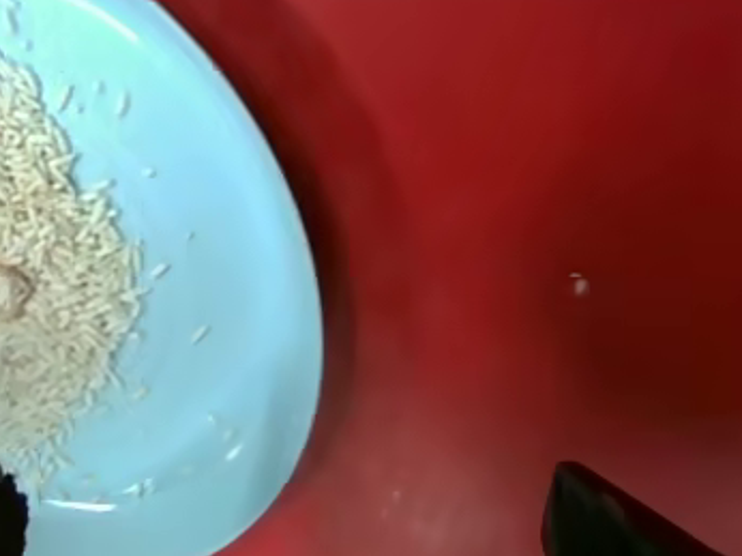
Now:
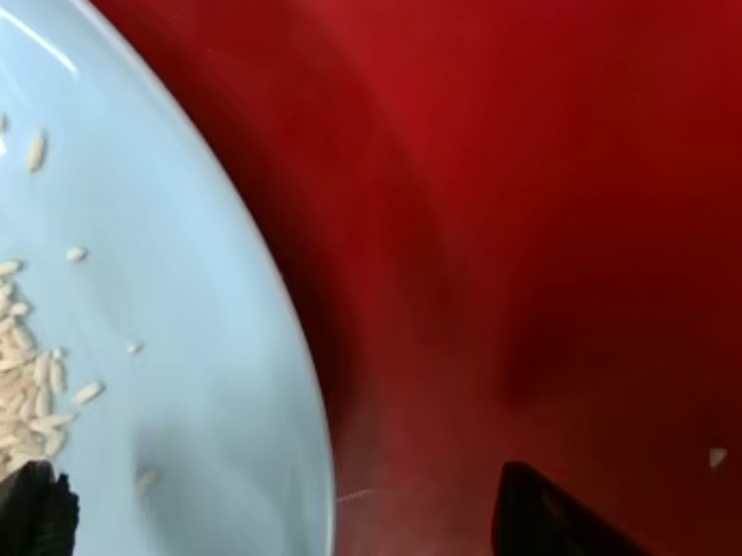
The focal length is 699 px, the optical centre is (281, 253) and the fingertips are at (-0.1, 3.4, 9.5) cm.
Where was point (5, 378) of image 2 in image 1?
[103, 262]
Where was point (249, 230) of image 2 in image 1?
[263, 147]
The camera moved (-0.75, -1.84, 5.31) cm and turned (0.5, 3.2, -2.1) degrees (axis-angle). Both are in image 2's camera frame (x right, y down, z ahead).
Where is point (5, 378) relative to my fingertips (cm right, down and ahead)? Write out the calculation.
Match in image 1: (103, 262)
Lens distortion: small
Corrected for the turn = (103, 262) rotated by (-0.5, -3.2, 2.1) degrees = (60, 261)
Disparity in y = 261 - 378 = -117 px
Pixels from centre = 261 - 253 = 8 px
Depth = (focal length * move down - pixels from centre * move ahead) / disparity = (699 * (-1.84) - 8 * 5.31) / (-117) = (-1286.16 - 42.48) / (-117) = -1328.64 / (-117) = 11.4 cm
Right of the camera = (x - centre x) * depth / focal length = (5 - 281) * 11.4 / 699 = -4.5 cm
Down from the camera = (y - centre y) * depth / focal length = (378 - 253) * 11.4 / 699 = 2.0 cm
Offset = (right, down, depth) - fingertips = (-4.5, 2.0, 11.4) - (-0.1, 3.4, 9.5) = (-4.4, -1.4, 1.9) cm
Between the fingers? no
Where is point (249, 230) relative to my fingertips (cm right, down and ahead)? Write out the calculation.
Match in image 1: (263, 147)
Lens distortion: small
Corrected for the turn = (263, 147) rotated by (-0.5, -3.2, 2.1) degrees = (228, 152)
Disparity in y = 152 - 230 = -78 px
Pixels from centre = 152 - 253 = -101 px
Depth = (focal length * move down - pixels from centre * move ahead) / disparity = (699 * (-1.84) - (-101) * 5.31) / (-78) = (-1286.16 - (-536.31)) / (-78) = -749.85 / (-78) = 9.6 cm
Right of the camera = (x - centre x) * depth / focal length = (249 - 281) * 9.6 / 699 = -0.4 cm
Down from the camera = (y - centre y) * depth / focal length = (230 - 253) * 9.6 / 699 = -0.3 cm
Offset = (right, down, depth) - fingertips = (-0.4, -0.3, 9.6) - (-0.1, 3.4, 9.5) = (-0.3, -3.7, 0.1) cm
Between the fingers? no
